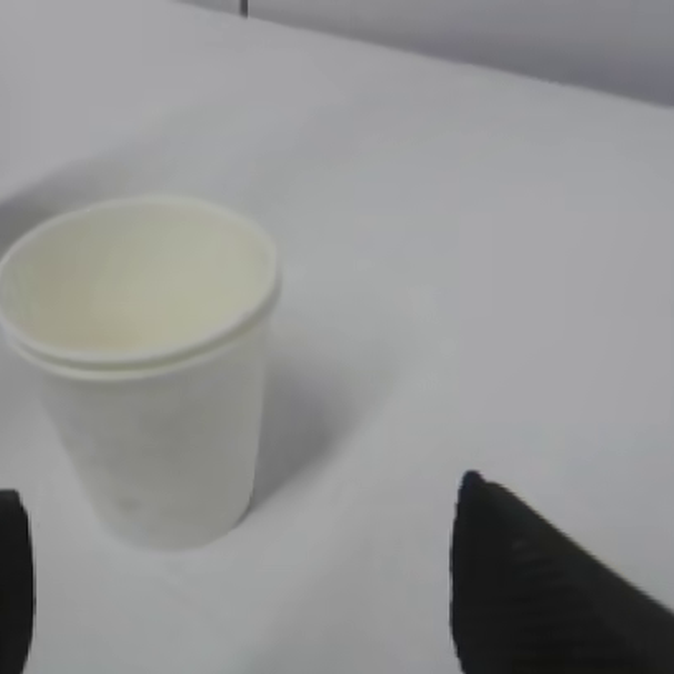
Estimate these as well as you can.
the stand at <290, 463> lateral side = No stand in view
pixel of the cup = <141, 365>
